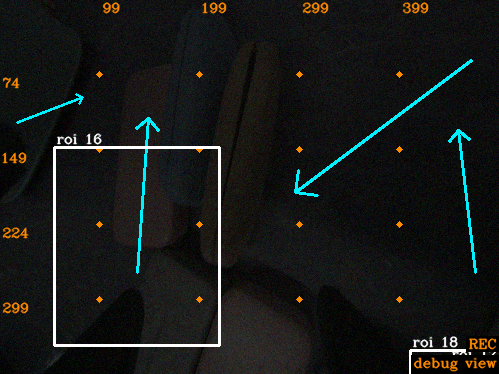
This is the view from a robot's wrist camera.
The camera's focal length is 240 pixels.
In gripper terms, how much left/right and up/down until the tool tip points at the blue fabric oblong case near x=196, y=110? That's 0.027 meters left and 0.041 meters up.
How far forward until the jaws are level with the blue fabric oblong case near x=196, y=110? Around 0.114 meters forward.
